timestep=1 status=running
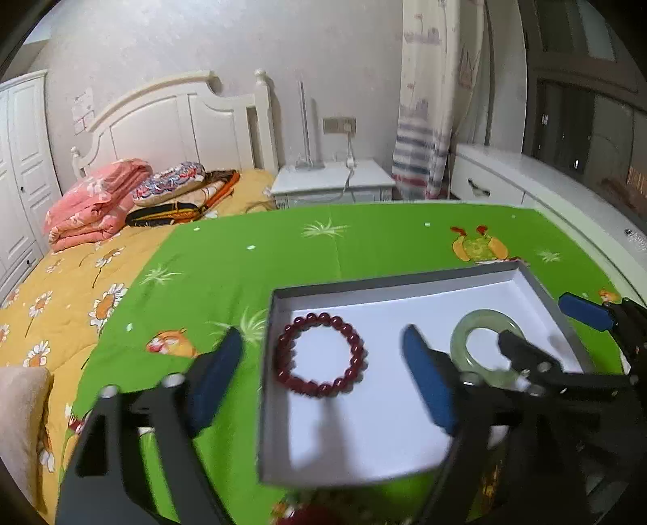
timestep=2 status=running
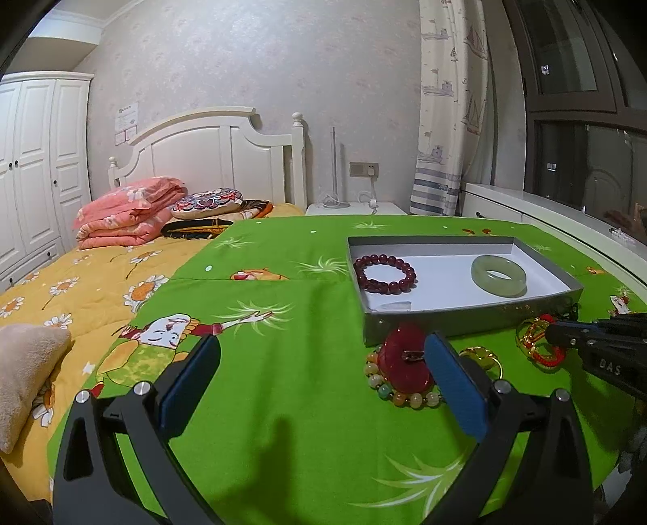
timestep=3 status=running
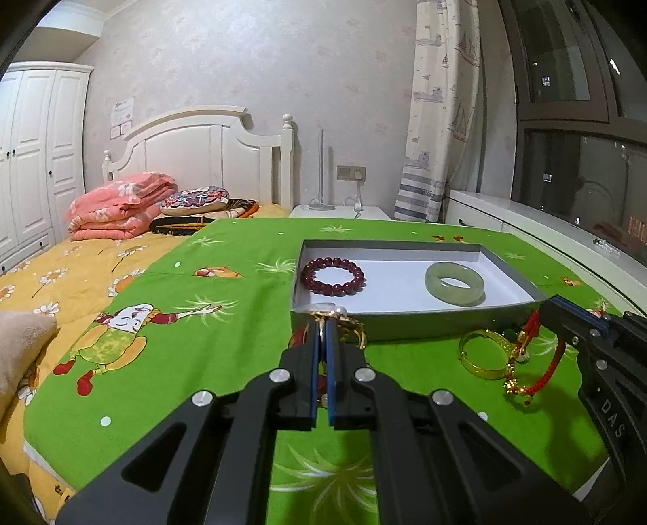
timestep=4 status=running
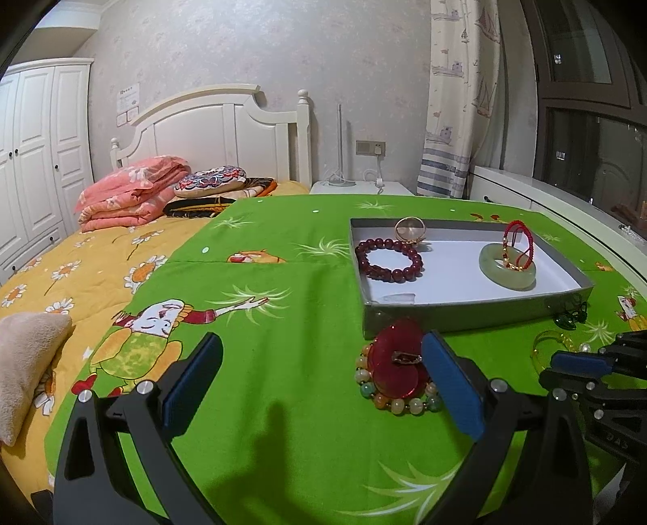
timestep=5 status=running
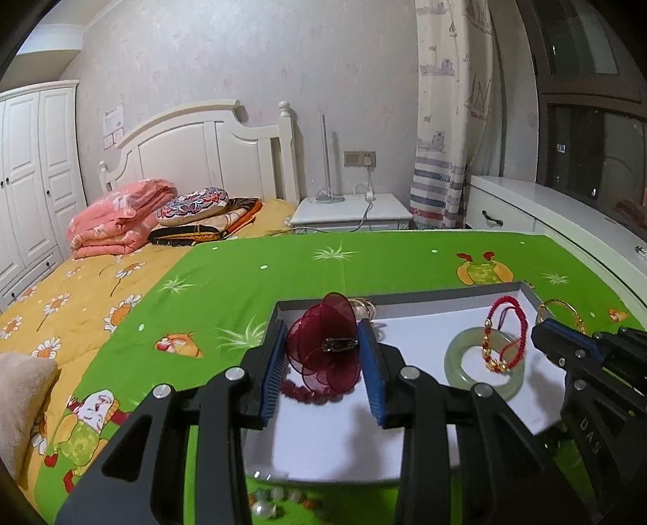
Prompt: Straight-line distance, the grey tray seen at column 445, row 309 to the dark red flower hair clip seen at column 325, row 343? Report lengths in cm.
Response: That's roughly 19.7 cm.

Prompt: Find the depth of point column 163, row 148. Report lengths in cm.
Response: 121.8 cm or so.

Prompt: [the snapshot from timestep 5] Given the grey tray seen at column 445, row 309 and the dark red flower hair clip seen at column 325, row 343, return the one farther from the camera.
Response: The grey tray lies farther out.

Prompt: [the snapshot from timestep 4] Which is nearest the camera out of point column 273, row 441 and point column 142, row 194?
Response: That's point column 273, row 441.

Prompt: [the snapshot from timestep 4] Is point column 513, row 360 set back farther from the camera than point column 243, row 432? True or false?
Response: True.

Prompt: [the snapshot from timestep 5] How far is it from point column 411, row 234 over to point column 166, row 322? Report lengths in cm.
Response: 42.5 cm or so.

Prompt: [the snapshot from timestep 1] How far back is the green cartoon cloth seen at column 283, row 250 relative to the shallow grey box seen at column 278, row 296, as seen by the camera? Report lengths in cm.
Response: Around 10.6 cm deeper.

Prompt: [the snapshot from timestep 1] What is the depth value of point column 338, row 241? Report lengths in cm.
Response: 35.0 cm.

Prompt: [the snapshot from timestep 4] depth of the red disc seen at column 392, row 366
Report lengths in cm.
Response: Somewhere near 13.3 cm.

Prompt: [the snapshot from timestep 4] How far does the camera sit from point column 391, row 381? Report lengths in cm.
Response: Around 13.0 cm.

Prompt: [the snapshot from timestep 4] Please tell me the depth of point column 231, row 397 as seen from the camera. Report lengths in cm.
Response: 13.7 cm, roughly.

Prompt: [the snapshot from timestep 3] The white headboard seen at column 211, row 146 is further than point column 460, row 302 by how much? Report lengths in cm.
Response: By about 107.1 cm.

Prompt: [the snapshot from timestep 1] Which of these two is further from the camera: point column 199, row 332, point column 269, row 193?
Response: Point column 269, row 193 is the more distant one.

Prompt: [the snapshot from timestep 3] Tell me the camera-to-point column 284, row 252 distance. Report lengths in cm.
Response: Somewhere near 38.7 cm.

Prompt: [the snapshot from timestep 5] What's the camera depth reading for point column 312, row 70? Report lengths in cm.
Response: Roughly 103.5 cm from the viewpoint.

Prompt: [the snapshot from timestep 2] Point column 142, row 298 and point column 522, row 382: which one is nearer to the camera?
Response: Closer: point column 522, row 382

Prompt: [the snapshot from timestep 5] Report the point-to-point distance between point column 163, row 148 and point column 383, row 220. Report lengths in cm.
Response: About 139.6 cm.

